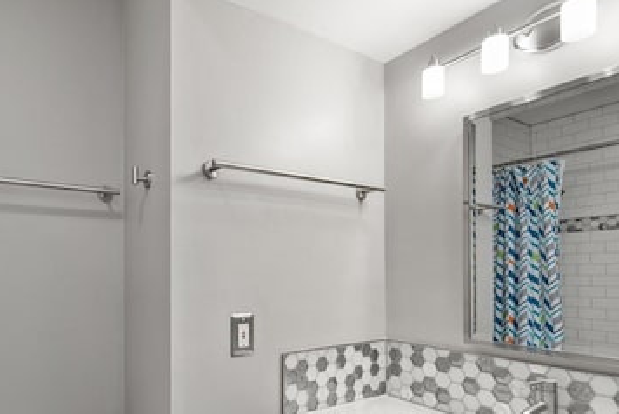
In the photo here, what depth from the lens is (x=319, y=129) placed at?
149 cm

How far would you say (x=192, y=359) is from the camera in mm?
1026

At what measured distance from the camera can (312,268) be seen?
138 cm

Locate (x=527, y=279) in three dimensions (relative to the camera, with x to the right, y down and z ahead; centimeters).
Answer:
(61, 23, 135)

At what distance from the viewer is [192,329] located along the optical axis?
1040 mm

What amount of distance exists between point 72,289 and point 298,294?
30.5 inches

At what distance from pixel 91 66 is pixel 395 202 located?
123 cm

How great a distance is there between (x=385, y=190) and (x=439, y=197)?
0.18 meters

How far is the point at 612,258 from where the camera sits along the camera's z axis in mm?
1216

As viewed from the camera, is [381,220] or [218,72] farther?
[381,220]

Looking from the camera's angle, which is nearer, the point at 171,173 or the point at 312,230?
the point at 171,173

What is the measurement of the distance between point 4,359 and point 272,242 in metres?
0.93

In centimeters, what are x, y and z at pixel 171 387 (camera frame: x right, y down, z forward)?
(-37, 48, 97)

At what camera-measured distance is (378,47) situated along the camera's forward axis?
168 centimetres

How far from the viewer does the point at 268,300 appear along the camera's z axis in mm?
1233

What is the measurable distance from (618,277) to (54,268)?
1602 millimetres

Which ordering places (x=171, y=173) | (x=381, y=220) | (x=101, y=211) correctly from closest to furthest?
(x=171, y=173) < (x=101, y=211) < (x=381, y=220)

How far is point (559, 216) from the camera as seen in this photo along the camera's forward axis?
1.32m

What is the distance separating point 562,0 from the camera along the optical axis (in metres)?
1.38

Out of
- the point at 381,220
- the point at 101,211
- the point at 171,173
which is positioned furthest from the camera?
the point at 381,220

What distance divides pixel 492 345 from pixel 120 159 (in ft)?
4.57

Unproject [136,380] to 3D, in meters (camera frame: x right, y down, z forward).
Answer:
(-0.57, 0.57, 1.19)

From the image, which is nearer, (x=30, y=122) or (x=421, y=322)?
(x=30, y=122)
